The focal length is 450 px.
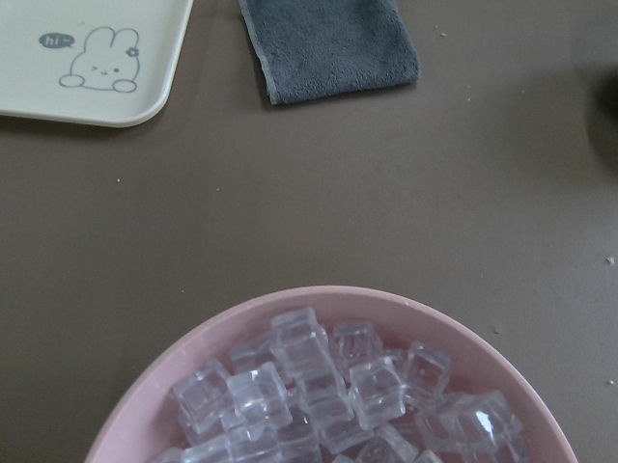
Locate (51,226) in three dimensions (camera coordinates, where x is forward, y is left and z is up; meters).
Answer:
(0.307, 0.178, 0.003)

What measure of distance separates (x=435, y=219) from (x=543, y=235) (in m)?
0.08

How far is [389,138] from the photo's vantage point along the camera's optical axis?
1.116ft

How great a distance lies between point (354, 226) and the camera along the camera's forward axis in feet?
1.03

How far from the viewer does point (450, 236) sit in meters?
0.31

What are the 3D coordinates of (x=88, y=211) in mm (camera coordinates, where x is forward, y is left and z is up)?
(312, 155, 13)

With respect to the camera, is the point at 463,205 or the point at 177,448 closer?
the point at 177,448

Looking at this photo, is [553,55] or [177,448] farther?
[553,55]

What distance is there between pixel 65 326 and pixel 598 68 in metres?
0.45

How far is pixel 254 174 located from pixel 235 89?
0.08 metres

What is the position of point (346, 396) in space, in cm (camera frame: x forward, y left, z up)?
(20.6, -1.7, -7.7)

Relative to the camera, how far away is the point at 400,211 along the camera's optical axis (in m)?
0.32

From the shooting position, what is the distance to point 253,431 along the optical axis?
20.1 cm

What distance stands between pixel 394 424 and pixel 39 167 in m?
0.29

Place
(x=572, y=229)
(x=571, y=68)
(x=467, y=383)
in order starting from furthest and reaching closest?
(x=571, y=68) → (x=572, y=229) → (x=467, y=383)

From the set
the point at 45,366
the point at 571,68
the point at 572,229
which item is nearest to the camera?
the point at 45,366

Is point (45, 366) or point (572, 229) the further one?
point (572, 229)

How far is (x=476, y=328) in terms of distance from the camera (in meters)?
0.29

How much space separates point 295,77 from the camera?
0.34 metres

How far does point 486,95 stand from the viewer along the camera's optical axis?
1.172 ft

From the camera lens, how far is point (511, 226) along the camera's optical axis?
0.32m

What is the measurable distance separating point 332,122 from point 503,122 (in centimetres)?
13.4

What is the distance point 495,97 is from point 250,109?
195mm
